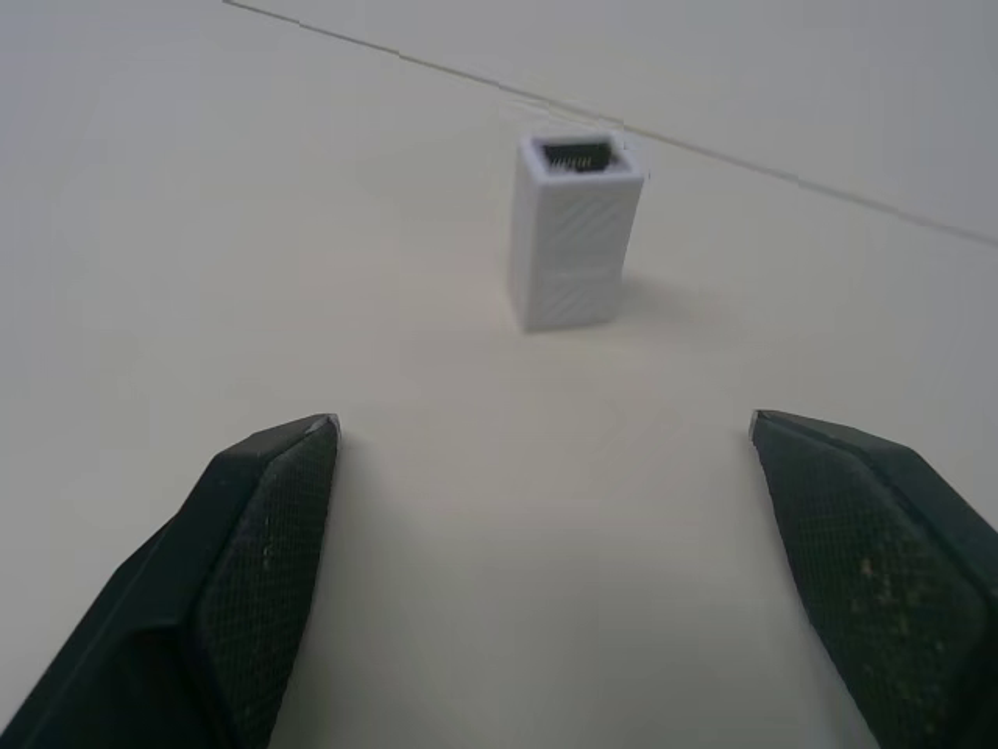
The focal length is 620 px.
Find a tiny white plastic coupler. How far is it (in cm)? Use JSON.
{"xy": [573, 230], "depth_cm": 10.1}
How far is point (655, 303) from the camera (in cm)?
12.3
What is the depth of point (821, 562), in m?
0.078
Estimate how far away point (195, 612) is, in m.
0.056
